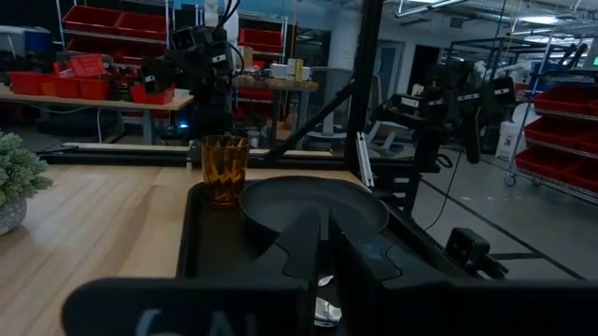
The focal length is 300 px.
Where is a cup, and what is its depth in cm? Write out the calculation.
Location: (224, 168)
Edge pixels: (203, 170), (245, 170)
Span in the image = 245 - 203 = 42 px
Real span ≈ 7.4 cm
Distance from the camera = focal length · real span / span in the image = 300 · 7.4 / 42 = 52.9 cm
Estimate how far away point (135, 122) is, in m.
3.40
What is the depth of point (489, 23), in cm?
511.7
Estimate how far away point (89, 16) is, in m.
4.07
